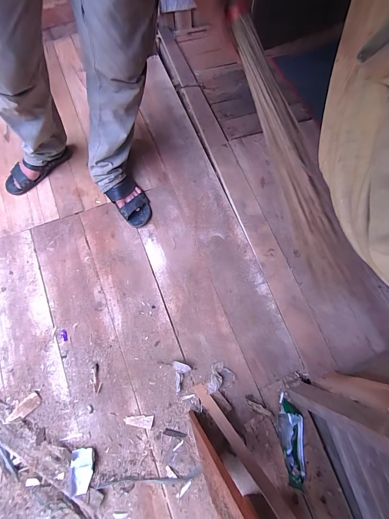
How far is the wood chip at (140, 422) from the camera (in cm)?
73.5
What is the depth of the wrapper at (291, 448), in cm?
72.6
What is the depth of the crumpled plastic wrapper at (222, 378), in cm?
76.0
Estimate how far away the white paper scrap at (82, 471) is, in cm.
69.2
